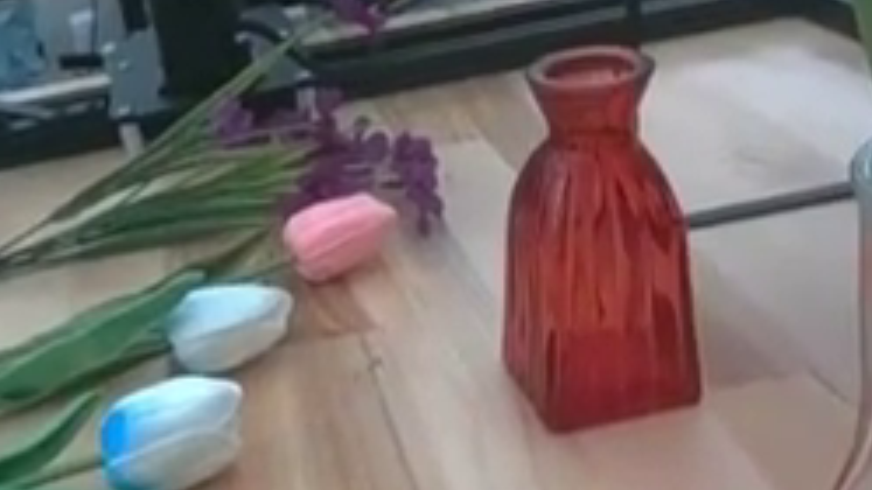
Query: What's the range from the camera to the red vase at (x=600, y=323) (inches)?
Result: Somewhere near 13.9 in.
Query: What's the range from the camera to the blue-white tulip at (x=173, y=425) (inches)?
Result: Somewhere near 14.0 in.
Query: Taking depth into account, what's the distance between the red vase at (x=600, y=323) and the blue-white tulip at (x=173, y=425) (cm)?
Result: Approximately 13.7 cm.
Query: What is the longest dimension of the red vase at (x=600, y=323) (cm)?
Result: It comes to about 11.4 cm.
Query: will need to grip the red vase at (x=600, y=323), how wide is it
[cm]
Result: 5.3 cm wide.
